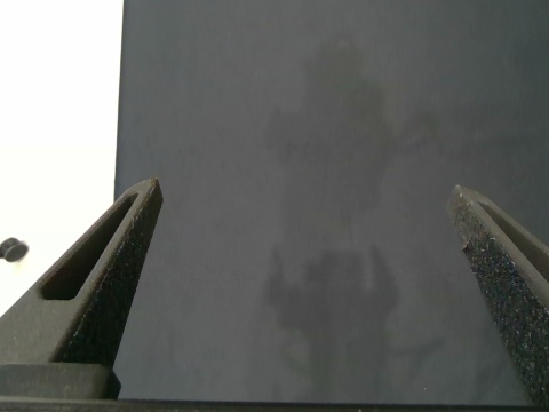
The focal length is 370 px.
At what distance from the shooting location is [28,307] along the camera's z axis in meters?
0.072

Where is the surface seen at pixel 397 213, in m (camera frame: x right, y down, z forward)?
(0.132, 0.008, 0.400)

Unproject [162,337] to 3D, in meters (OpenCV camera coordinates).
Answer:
(-0.130, 0.153, 0.432)

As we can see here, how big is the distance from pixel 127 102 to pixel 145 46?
0.075 metres

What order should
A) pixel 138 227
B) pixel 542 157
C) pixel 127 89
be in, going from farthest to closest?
1. pixel 127 89
2. pixel 542 157
3. pixel 138 227

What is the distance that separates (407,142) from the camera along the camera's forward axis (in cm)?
40.4

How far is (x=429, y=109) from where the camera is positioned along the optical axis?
1.322 feet

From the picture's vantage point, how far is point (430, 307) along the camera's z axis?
0.386 metres

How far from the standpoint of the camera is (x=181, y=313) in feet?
1.415

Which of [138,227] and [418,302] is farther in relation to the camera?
[418,302]

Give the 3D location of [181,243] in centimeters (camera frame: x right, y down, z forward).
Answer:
(-11.0, 4.4, 43.8)

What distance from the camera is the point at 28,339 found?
67 mm

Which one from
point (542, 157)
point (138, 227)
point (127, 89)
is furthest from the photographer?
point (127, 89)

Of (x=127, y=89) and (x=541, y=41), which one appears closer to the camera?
(x=541, y=41)

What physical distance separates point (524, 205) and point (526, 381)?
1.171ft

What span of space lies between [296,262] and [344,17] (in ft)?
0.942

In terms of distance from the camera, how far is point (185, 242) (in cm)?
43.8

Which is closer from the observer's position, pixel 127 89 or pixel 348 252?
pixel 348 252

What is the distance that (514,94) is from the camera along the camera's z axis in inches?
15.37

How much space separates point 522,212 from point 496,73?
150mm

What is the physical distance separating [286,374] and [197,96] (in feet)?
1.107

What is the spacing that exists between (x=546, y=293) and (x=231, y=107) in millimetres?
401

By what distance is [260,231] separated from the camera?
1.390ft
